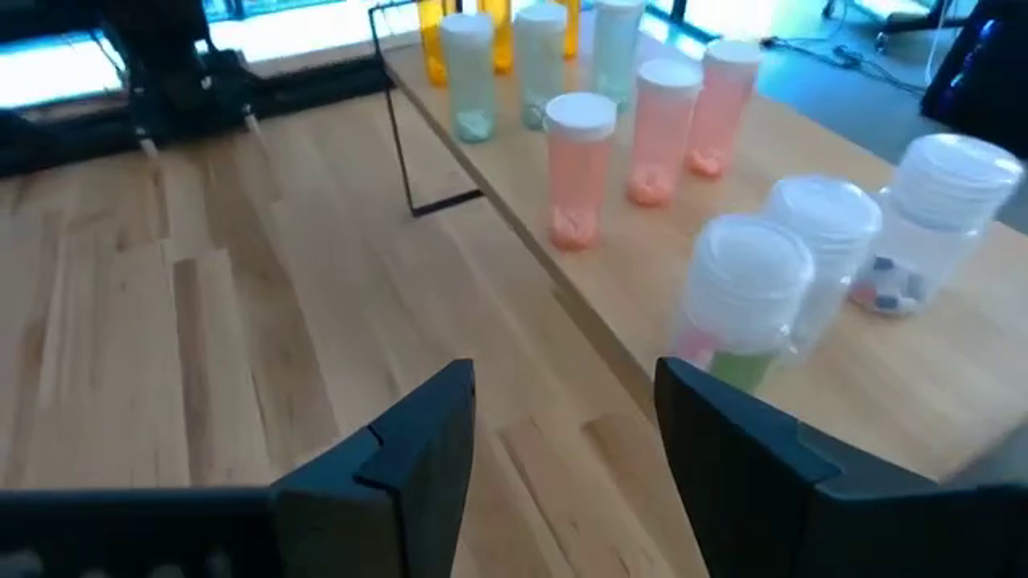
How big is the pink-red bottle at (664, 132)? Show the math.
True size ~ 6.3 cm
Edge pixels: (659, 203), (670, 59)
Size in the image = sqrt((670 - 659)**2 + (203 - 59)**2) = 144 px
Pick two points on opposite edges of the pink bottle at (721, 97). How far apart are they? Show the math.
True size ~ 6.2 cm
Edge pixels: (703, 173), (736, 41)
Size in the image = sqrt((736 - 703)**2 + (173 - 41)**2) = 136 px
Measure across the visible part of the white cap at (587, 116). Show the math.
True size ~ 2.6 cm
Edge pixels: (545, 116), (615, 116)
Size in the image = 615 - 545 = 70 px
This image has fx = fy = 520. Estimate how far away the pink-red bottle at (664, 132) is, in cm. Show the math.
Distance from the camera = focal length * true size / size in the image = 520 * 6.3 / 144 = 22.8 cm
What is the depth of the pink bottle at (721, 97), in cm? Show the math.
Distance from the camera = focal length * true size / size in the image = 520 * 6.2 / 136 = 23.7 cm
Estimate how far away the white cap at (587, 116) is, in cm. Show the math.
Distance from the camera = focal length * true size / size in the image = 520 * 2.6 / 70 = 19.3 cm
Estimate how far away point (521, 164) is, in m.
0.278
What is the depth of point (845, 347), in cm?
19.2
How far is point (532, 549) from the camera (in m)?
0.281
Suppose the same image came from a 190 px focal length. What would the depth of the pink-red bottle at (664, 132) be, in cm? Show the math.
Distance from the camera = focal length * true size / size in the image = 190 * 6.3 / 144 = 8.3 cm
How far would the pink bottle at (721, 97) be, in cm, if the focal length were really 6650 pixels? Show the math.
Distance from the camera = focal length * true size / size in the image = 6650 * 6.2 / 136 = 303.2 cm
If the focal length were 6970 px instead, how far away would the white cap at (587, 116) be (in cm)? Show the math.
Distance from the camera = focal length * true size / size in the image = 6970 * 2.6 / 70 = 258.9 cm
